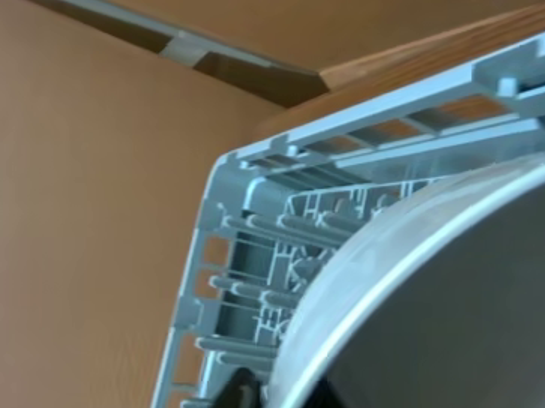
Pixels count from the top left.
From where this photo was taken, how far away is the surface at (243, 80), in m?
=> 0.739 metres.
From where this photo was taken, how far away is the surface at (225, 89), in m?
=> 0.713 metres.
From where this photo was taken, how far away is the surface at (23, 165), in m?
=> 0.596 metres.
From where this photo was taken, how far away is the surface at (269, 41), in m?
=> 0.598 metres.
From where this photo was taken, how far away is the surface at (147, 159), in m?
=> 0.659 metres.
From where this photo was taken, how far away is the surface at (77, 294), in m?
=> 0.610 metres.
